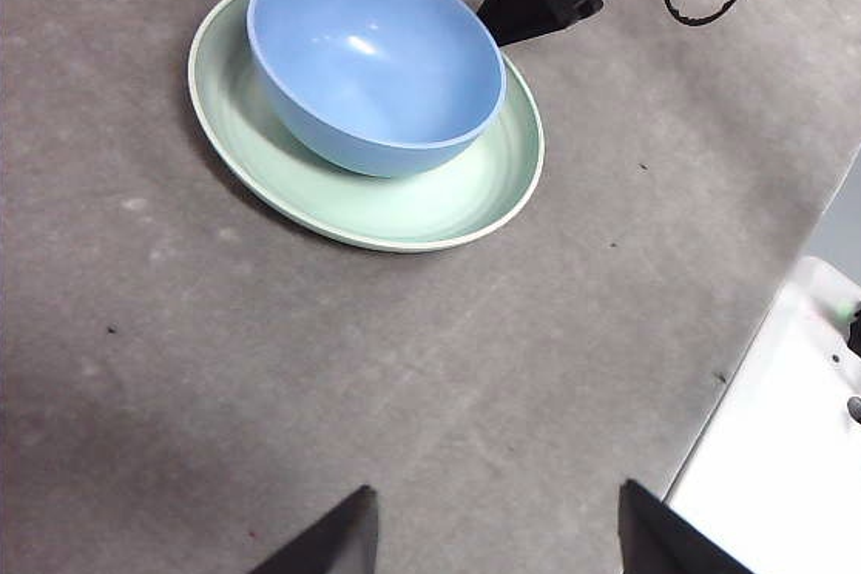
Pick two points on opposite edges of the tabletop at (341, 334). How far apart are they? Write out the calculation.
Actual span ≈ 40.2 cm
Edges: (5, 334), (747, 334)
Span in the image = 747 − 5 = 742 px
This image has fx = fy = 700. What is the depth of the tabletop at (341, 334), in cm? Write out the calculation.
Distance from the camera = focal length × actual span / span in the image = 700 × 40.2 / 742 = 37.9 cm
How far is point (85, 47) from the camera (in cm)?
37.2
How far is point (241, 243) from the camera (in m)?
0.354
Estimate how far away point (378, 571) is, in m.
0.307
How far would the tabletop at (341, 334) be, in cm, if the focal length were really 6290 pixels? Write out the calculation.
Distance from the camera = focal length × actual span / span in the image = 6290 × 40.2 / 742 = 340.8 cm
